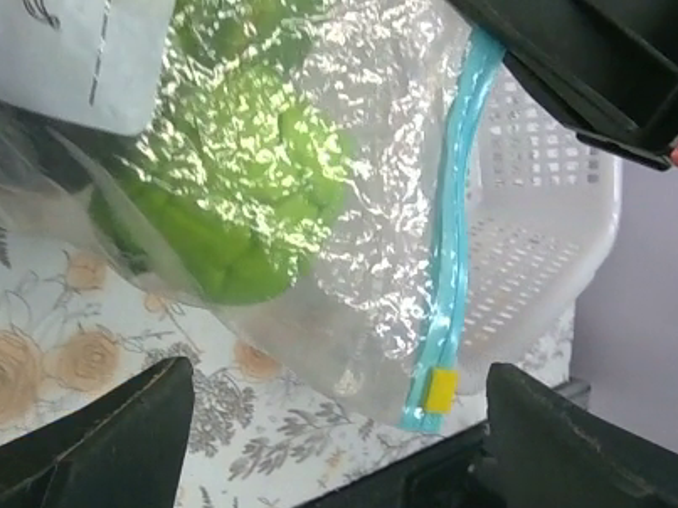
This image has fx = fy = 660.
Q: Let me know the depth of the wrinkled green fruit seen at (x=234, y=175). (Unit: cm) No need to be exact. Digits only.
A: 17
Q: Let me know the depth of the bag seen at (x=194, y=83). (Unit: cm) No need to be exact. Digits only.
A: 16
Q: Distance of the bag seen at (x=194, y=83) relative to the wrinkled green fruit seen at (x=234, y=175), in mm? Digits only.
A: 24
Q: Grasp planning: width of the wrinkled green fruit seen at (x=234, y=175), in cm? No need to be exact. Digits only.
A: 5
